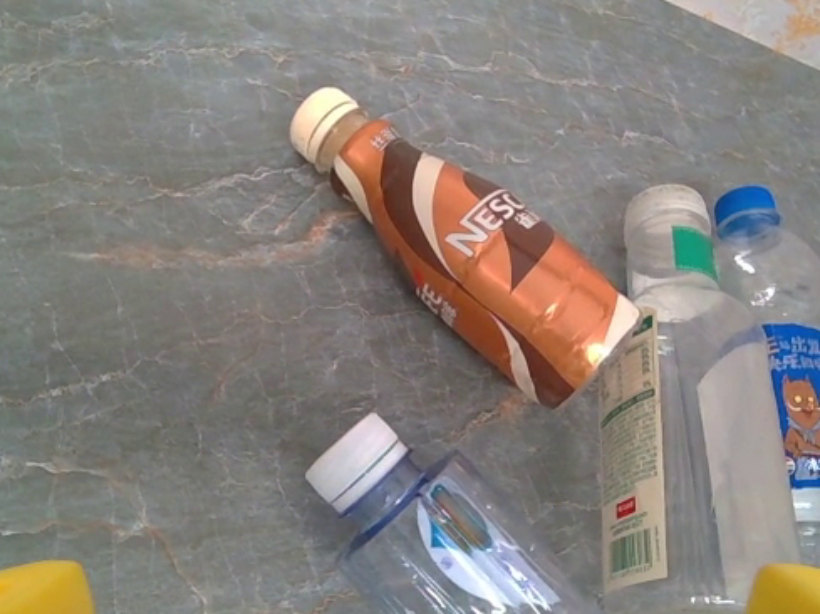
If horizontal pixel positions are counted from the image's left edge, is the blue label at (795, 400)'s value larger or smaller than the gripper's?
Larger.
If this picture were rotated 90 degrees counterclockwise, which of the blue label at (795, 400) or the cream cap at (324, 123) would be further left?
The cream cap.
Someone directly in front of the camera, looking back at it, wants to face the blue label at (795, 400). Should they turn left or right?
Left.
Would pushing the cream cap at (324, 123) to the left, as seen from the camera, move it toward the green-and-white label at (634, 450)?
No.
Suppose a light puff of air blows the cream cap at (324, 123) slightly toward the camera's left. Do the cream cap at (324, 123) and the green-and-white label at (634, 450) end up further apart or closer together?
Further apart.
